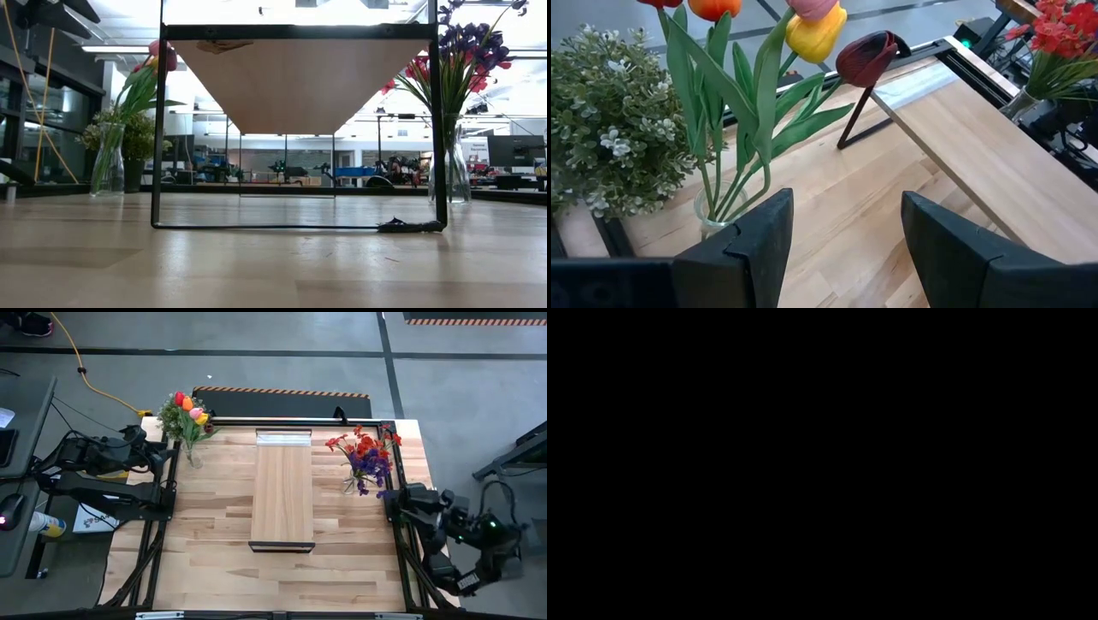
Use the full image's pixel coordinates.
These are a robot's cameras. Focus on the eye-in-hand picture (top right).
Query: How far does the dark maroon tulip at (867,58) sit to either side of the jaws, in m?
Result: 0.017 metres to the right
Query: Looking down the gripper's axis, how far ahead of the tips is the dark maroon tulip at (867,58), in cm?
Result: 10.6 centimetres
